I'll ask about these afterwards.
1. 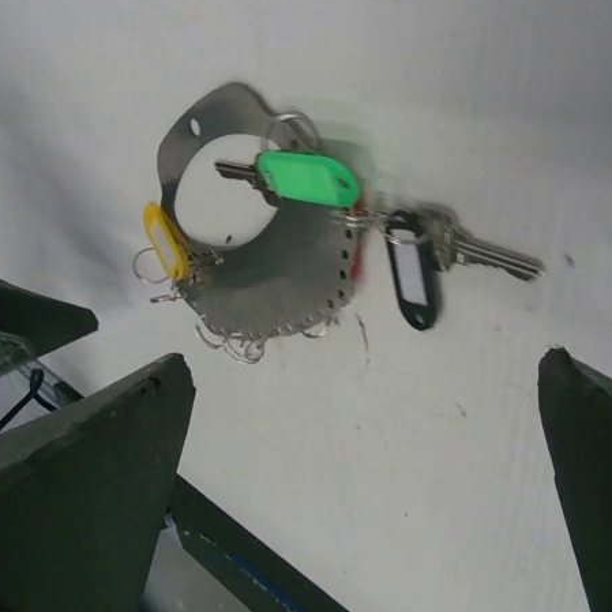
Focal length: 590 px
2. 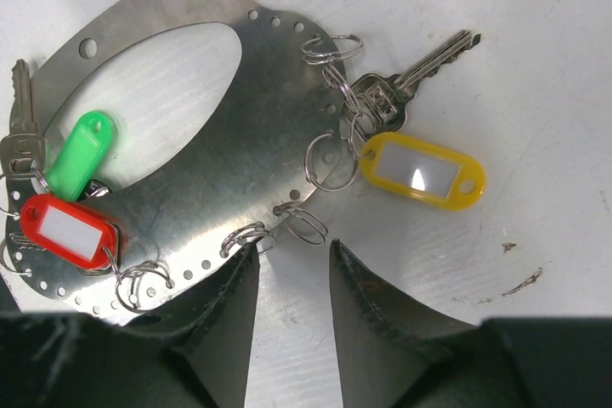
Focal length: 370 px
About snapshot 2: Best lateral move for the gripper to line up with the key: left.
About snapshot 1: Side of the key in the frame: right.
